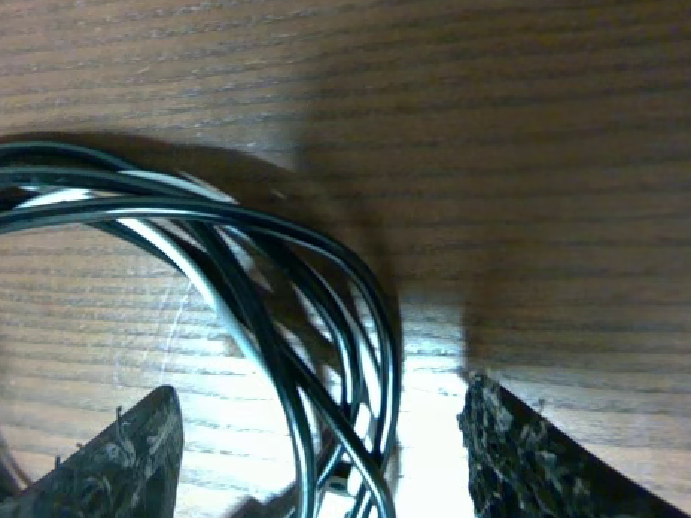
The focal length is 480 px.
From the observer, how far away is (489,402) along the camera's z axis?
0.310 ft

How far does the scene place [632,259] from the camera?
0.095 meters

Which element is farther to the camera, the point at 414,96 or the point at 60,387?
the point at 60,387

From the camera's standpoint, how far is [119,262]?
112 millimetres

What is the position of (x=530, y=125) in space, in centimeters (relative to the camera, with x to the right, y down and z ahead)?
(3.4, -2.4, 9.1)

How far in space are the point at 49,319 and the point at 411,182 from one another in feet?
0.322

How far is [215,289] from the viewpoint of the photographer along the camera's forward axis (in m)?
0.103

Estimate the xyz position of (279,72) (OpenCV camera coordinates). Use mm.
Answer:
(-13, -37, 95)

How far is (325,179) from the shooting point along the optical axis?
3.91 inches

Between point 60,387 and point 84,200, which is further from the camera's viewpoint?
point 60,387

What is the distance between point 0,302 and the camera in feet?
0.398

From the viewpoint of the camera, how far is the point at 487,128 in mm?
92

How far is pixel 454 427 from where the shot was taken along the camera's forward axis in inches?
4.33

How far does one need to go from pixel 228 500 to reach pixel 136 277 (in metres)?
0.065

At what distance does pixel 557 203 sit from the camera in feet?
0.308

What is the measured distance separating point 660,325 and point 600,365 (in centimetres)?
1.3

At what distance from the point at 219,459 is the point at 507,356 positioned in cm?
7.6

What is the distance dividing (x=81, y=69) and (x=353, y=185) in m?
0.065

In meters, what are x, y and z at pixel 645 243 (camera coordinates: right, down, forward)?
(0.056, -0.003, 0.094)

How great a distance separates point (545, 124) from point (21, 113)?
0.113m
